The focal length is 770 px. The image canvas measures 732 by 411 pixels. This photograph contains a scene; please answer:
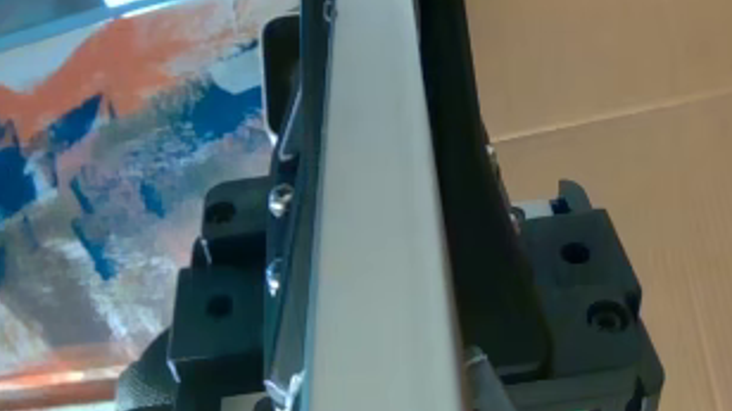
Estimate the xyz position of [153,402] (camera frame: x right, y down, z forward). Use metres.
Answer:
(-0.063, 0.058, 0.236)

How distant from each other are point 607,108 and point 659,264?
0.167 metres

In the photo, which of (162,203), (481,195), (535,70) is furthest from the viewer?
(162,203)

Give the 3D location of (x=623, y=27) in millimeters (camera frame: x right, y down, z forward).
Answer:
(271, -188, 793)

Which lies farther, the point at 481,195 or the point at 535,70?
the point at 535,70

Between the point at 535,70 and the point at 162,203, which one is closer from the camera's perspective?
the point at 535,70

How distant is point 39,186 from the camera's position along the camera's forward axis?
3.370 feet

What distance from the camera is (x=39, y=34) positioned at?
1.064 meters

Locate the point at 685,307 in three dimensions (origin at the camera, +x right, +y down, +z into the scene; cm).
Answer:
(30.7, 9.7, 74.3)

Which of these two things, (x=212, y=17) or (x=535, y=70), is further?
(x=212, y=17)

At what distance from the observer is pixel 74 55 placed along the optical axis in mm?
1038

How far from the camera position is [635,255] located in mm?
765

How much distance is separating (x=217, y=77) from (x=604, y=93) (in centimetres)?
46.4

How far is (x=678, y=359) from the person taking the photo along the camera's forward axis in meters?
0.740

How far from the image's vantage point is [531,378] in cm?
13.1

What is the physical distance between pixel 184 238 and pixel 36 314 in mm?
232

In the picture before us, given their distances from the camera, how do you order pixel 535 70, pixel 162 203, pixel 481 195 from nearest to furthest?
pixel 481 195
pixel 535 70
pixel 162 203

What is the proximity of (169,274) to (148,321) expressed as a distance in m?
0.062

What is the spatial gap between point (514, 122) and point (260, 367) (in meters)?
0.698

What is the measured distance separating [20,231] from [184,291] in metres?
0.951

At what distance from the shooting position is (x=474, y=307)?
125 millimetres

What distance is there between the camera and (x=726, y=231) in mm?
737

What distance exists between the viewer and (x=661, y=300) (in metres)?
0.751
